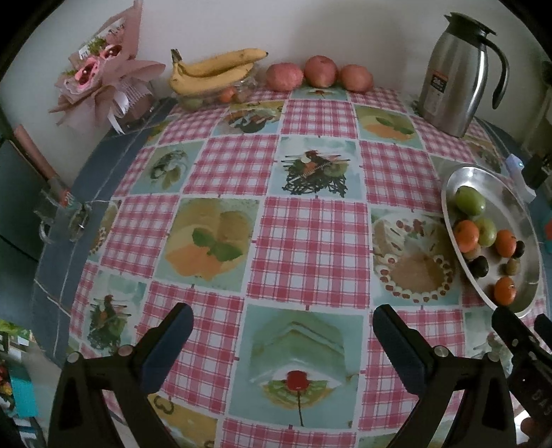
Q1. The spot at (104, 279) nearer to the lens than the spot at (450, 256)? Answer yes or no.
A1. No.

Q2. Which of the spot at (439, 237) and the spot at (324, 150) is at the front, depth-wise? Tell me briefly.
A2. The spot at (439, 237), by the look of it.

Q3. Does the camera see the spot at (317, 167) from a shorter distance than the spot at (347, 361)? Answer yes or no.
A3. No.

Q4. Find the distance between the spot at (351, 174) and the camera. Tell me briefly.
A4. Around 267 mm.

